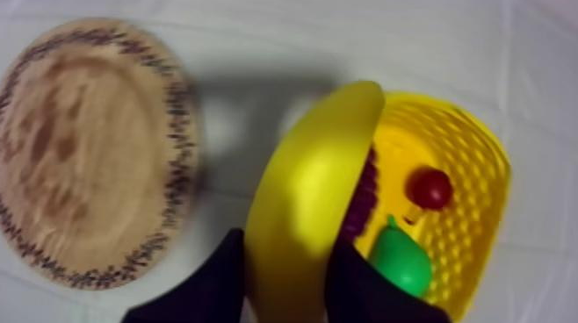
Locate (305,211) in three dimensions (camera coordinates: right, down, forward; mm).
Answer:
(5, 15, 100)

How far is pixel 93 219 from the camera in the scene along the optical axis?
325 millimetres

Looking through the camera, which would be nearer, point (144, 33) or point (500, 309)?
point (144, 33)

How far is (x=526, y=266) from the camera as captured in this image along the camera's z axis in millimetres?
383

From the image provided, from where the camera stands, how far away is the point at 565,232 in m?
0.389

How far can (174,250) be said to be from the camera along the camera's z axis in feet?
1.105

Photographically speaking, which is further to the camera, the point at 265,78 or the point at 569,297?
the point at 569,297

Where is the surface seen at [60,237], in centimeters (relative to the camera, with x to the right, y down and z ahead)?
(-26.3, 8.6, 32.0)

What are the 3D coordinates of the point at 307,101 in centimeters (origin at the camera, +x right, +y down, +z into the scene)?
(1.8, -6.2, 34.6)

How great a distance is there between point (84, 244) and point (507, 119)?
20.87 inches

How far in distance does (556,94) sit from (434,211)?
11.32 inches

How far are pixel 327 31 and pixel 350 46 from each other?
0.029m

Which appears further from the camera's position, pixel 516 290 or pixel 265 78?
pixel 516 290

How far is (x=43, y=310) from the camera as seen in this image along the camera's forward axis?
321 mm

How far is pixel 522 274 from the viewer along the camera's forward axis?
1.254ft

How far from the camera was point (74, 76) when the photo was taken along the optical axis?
0.318m

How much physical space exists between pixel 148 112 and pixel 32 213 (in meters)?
0.196

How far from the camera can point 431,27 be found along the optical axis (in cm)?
35.7

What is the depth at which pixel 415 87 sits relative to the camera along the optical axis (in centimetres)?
35.7

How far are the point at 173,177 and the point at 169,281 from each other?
115 millimetres

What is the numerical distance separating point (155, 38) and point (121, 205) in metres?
0.182
